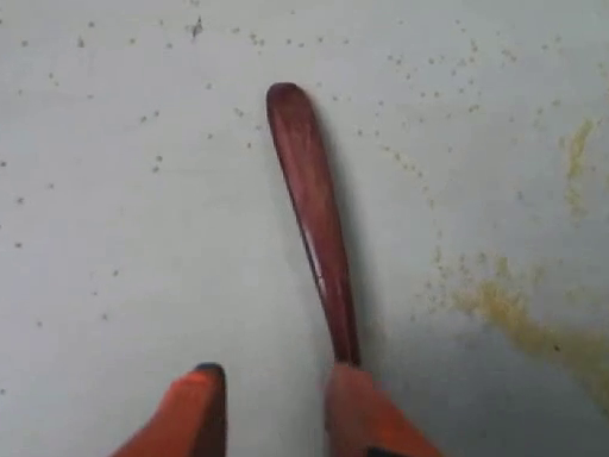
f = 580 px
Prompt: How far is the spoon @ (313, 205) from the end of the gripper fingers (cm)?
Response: 7 cm

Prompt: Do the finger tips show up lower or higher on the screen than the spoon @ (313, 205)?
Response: lower

